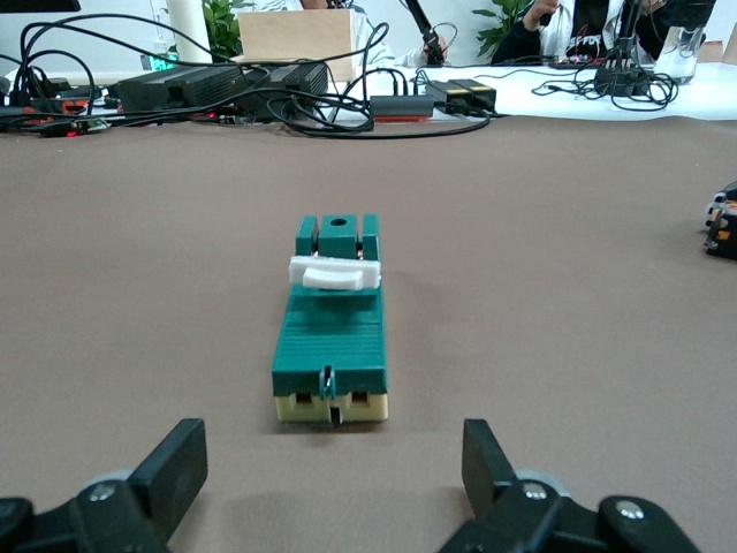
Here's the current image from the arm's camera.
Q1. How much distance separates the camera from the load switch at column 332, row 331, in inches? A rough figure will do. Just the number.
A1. 7

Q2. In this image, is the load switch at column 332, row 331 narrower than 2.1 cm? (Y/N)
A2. N

